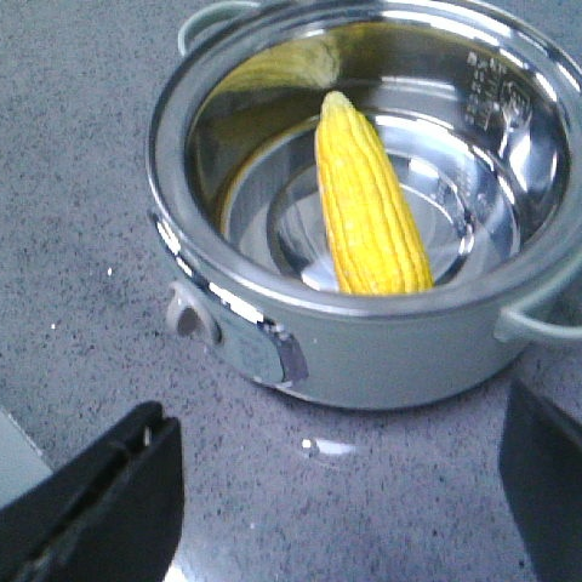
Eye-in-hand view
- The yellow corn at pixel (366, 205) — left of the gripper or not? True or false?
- False
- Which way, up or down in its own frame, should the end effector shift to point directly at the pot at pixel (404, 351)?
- Down
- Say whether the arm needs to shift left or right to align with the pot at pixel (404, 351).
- Right
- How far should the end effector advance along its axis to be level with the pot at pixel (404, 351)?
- 144 mm
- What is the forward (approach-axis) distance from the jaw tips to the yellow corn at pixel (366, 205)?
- 225 mm
